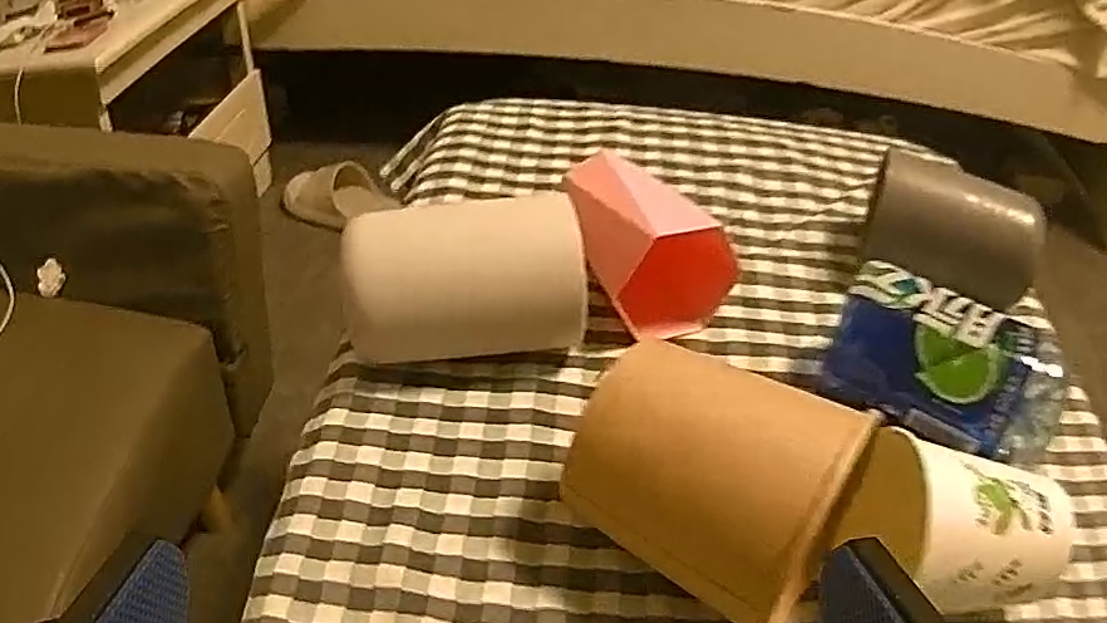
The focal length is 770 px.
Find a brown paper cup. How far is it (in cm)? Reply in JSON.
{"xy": [721, 474], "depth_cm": 22.5}
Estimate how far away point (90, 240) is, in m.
0.68
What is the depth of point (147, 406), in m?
0.62
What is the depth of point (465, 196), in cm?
45.4
